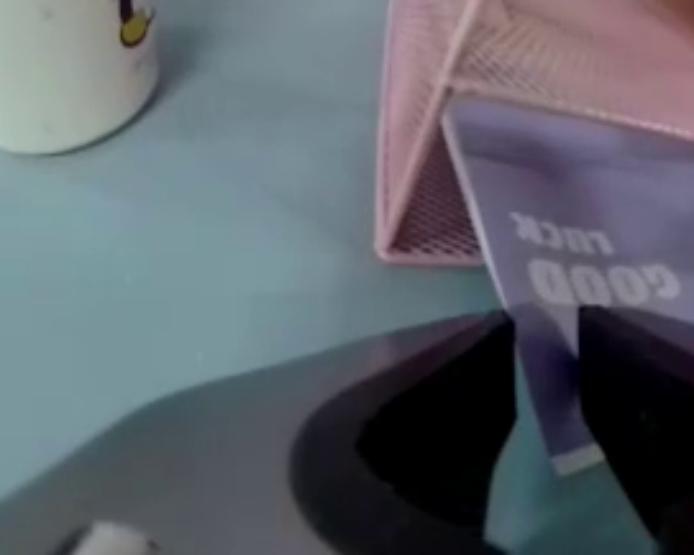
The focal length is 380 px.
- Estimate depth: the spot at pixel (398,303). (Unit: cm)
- 13.9 centimetres
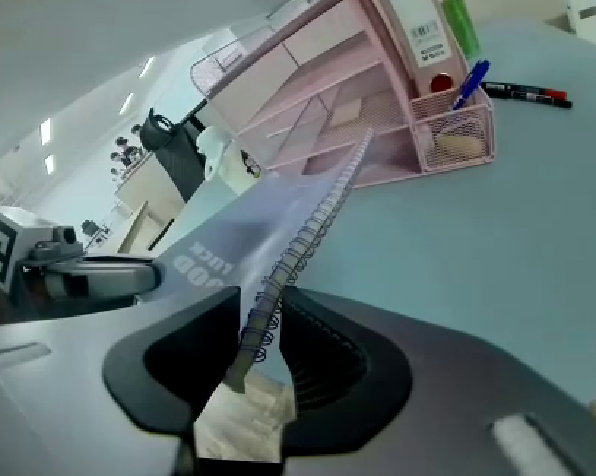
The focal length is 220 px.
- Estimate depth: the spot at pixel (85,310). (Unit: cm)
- 13.9 centimetres
